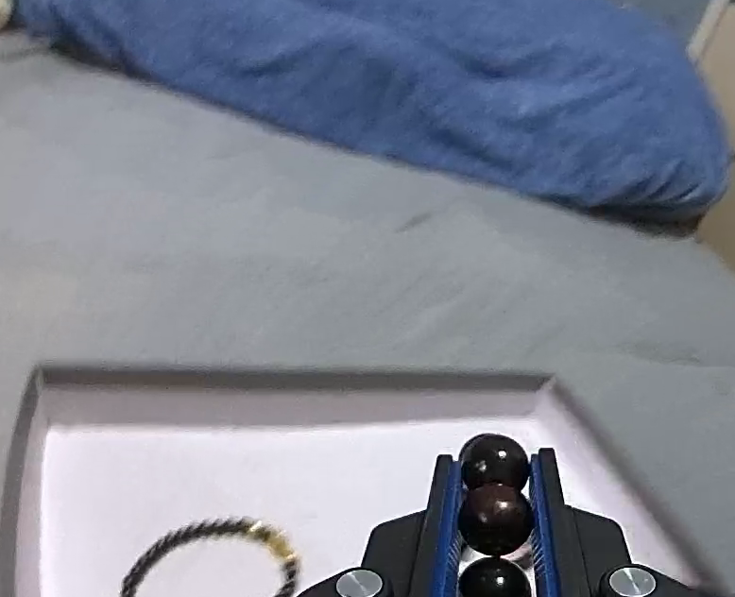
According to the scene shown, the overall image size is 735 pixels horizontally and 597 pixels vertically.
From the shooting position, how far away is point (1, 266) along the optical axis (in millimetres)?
333

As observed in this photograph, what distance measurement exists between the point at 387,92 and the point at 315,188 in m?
0.331

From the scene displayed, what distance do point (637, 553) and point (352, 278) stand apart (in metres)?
0.294

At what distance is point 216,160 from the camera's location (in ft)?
1.960

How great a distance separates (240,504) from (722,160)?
1018mm

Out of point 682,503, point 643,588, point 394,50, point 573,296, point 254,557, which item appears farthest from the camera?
point 394,50

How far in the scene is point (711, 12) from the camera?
161.4cm

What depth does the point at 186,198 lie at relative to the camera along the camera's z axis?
0.498 m

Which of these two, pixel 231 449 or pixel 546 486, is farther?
pixel 231 449

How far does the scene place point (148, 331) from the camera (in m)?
0.332

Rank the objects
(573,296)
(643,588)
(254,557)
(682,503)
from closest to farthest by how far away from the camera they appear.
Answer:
1. (643,588)
2. (254,557)
3. (682,503)
4. (573,296)

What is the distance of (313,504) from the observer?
0.254 m

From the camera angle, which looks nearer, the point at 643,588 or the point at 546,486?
the point at 643,588

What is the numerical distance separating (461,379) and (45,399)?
22.0 centimetres

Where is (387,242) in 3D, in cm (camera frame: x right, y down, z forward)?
(1.8, -5.3, 54.4)

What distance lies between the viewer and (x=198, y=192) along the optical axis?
1.702 ft

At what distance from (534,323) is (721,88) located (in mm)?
1641

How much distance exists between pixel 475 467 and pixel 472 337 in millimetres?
335

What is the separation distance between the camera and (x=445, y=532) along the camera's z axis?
8.9cm

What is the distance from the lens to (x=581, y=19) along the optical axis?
99.7 cm

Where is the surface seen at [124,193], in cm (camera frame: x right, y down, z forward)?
(-21.5, -9.1, 46.9)

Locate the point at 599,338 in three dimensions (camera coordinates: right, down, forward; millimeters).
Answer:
(214, 37, 507)
